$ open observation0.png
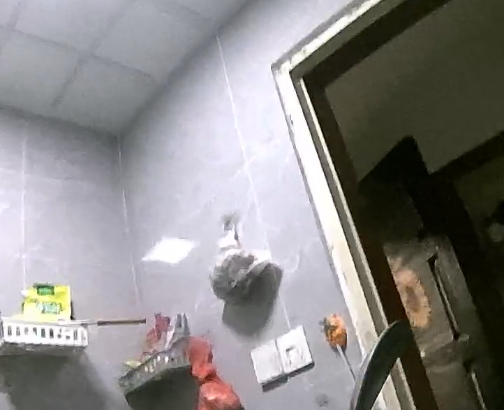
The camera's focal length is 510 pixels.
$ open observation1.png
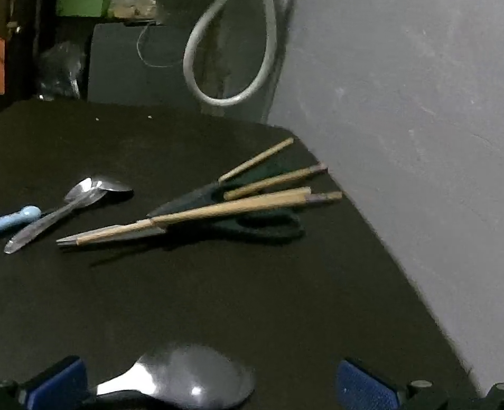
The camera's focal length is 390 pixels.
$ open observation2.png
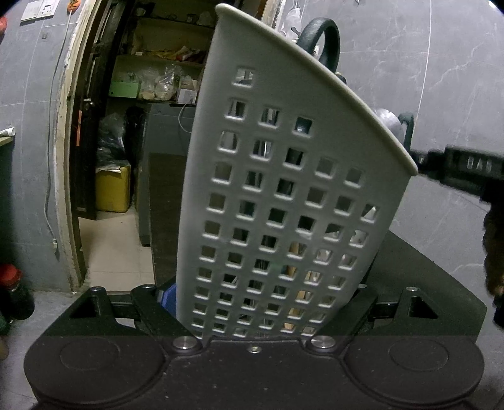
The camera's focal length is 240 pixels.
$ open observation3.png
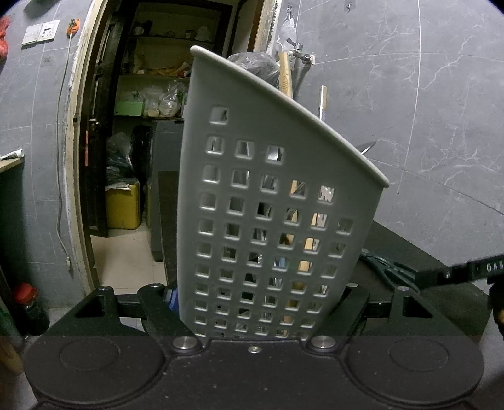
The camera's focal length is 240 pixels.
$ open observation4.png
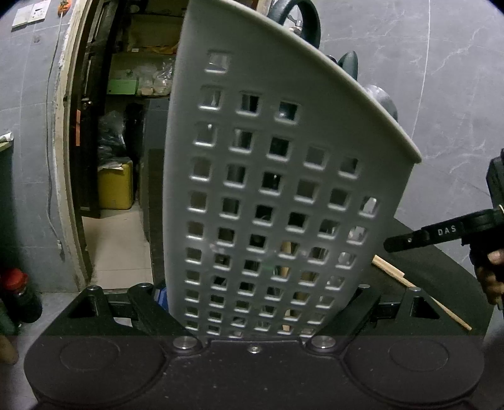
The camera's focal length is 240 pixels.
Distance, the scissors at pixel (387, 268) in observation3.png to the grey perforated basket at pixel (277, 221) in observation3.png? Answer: The Euclidean distance from the scissors at pixel (387, 268) in observation3.png to the grey perforated basket at pixel (277, 221) in observation3.png measures 0.30 m.
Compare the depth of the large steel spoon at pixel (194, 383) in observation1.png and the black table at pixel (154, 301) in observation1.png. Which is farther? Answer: Comparing how far the large steel spoon at pixel (194, 383) in observation1.png and the black table at pixel (154, 301) in observation1.png are from the camera, the farther is the black table.
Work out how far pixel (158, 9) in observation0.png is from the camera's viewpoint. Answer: The depth of pixel (158, 9) in observation0.png is 1.56 m.
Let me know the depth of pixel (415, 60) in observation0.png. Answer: In camera coordinates, pixel (415, 60) in observation0.png has a depth of 1.77 m.
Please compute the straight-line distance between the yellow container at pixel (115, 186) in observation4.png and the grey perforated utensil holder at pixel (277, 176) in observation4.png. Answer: The actual distance between the yellow container at pixel (115, 186) in observation4.png and the grey perforated utensil holder at pixel (277, 176) in observation4.png is close to 1.78 m.
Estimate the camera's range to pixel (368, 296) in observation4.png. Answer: The distance between the camera and pixel (368, 296) in observation4.png comes out to 0.09 m.
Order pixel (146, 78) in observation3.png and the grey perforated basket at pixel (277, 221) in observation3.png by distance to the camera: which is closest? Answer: Of pixel (146, 78) in observation3.png and the grey perforated basket at pixel (277, 221) in observation3.png, nearest the camera position is the grey perforated basket at pixel (277, 221) in observation3.png.
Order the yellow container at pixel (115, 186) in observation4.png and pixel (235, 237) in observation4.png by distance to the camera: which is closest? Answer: Between the yellow container at pixel (115, 186) in observation4.png and pixel (235, 237) in observation4.png, the one that comes first in depth is pixel (235, 237) in observation4.png.
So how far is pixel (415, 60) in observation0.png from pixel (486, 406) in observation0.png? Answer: distance from pixel (415, 60) in observation0.png to pixel (486, 406) in observation0.png is roughly 1.24 m
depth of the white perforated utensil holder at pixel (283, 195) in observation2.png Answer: The camera sees the white perforated utensil holder at pixel (283, 195) in observation2.png at a depth of 0.08 m.
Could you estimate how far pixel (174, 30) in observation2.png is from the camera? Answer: In camera coordinates, pixel (174, 30) in observation2.png has a depth of 1.49 m.
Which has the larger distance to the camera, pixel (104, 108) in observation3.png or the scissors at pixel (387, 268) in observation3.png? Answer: Checking pixel (104, 108) in observation3.png against the scissors at pixel (387, 268) in observation3.png, the farther from the camera turns out to be pixel (104, 108) in observation3.png.
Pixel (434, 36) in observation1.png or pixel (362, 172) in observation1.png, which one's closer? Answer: In the depth comparison of pixel (362, 172) in observation1.png and pixel (434, 36) in observation1.png, the closer one is pixel (434, 36) in observation1.png.
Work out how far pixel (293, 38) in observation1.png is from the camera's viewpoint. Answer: Looking through the camera, pixel (293, 38) in observation1.png is about 0.75 m away.
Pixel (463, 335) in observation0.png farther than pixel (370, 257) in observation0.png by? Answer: Pixel (463, 335) in observation0.png is farther from the camera than pixel (370, 257) in observation0.png by 0.47 m.
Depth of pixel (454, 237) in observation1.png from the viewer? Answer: Pixel (454, 237) in observation1.png sits 0.27 m from the camera.
